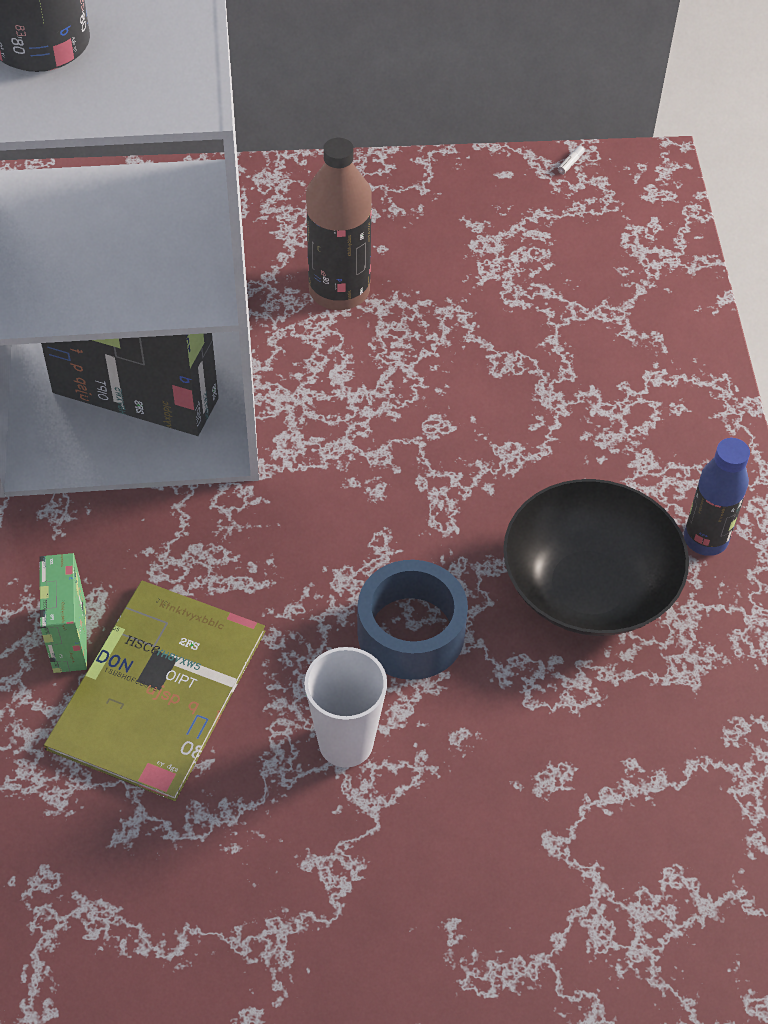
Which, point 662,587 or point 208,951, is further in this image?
point 662,587

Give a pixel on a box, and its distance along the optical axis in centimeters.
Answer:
(63, 613), 144.8 centimeters

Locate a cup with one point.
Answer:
(345,694)

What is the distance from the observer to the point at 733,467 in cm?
149.2

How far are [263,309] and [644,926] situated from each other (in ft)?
2.530

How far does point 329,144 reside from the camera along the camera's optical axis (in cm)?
163.1

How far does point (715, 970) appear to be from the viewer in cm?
135.8

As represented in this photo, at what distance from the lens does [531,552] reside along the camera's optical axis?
1.574 metres

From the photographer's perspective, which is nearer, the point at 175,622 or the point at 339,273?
the point at 175,622

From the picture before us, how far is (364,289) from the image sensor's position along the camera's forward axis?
1.766 m

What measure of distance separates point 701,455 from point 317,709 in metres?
0.530

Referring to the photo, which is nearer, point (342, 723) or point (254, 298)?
point (342, 723)

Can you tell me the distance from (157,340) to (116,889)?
20.03 inches

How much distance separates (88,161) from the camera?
1.898 metres

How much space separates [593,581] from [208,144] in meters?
0.901

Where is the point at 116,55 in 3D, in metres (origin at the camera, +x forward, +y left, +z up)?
(1.317, 0.214, 0.365)

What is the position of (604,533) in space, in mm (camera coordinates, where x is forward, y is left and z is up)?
(1595, -214, -21)

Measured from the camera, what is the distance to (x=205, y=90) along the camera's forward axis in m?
1.294

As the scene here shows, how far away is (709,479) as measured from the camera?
1.518 m
